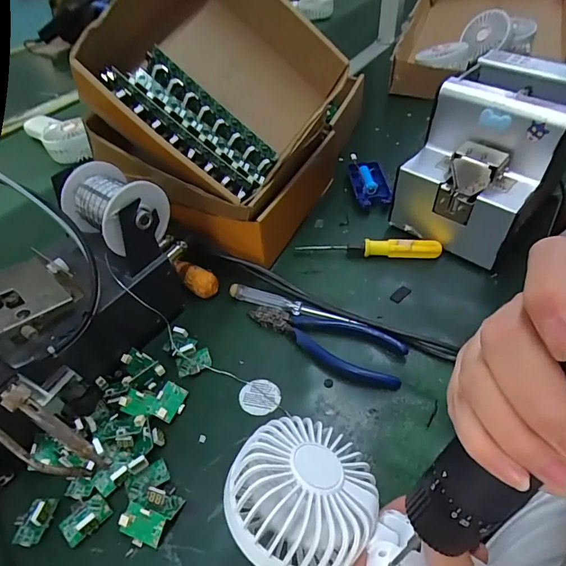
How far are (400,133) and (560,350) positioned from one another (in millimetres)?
575

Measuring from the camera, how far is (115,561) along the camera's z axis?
28.3 cm

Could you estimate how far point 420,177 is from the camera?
1.407 feet

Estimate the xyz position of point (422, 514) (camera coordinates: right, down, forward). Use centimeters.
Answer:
(6.5, 10.8, 19.6)

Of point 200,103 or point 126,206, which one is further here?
point 200,103

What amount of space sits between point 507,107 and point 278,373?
32.5cm

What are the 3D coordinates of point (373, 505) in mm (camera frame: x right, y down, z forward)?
(51, 127, 240)

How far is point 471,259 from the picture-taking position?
1.459 ft

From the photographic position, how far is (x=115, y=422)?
343 mm

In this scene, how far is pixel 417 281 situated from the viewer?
0.44 m

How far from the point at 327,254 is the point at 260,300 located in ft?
0.34

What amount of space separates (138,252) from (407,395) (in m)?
0.26

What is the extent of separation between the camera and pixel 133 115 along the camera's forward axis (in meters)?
0.37

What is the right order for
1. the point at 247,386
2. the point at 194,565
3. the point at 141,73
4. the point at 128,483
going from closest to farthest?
the point at 194,565 → the point at 128,483 → the point at 247,386 → the point at 141,73

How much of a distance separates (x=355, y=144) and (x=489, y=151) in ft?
0.78

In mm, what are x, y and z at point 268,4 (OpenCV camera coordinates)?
(-14, -282, 426)

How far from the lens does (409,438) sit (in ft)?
1.08

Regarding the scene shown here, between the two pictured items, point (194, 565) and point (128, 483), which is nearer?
point (194, 565)

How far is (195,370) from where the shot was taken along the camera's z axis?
1.225 ft

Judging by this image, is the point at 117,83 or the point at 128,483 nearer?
the point at 128,483

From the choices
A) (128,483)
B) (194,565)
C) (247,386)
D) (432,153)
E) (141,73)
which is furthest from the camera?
(432,153)

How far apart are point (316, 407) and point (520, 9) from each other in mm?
1134

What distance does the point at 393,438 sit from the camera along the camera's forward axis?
12.96 inches
